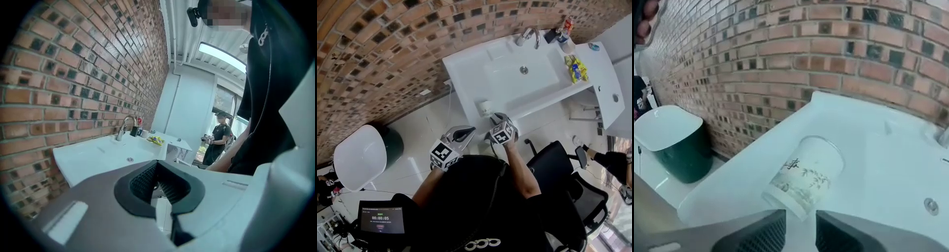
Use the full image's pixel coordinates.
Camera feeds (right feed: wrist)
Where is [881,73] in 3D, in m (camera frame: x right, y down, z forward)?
(0.284, -0.182, 0.335)

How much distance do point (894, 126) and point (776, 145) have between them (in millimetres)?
368

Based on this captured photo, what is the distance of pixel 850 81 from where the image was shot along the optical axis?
399 mm

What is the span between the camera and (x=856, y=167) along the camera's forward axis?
0.213m

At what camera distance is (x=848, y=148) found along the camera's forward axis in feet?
0.845

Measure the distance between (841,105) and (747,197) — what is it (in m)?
0.395

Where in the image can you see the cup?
[803, 174]

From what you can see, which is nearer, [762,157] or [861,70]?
[762,157]

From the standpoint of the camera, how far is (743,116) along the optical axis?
764mm

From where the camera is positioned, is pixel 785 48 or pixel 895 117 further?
pixel 785 48

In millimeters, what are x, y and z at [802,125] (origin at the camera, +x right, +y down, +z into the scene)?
(29, -2, 316)

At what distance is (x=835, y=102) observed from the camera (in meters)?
0.423

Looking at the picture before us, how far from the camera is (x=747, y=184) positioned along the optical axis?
16.0 centimetres

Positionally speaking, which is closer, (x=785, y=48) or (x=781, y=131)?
(x=781, y=131)

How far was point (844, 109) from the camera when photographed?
0.396 m

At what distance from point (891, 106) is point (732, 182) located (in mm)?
499

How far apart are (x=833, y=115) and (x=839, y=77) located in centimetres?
15.1

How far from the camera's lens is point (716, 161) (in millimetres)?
1257
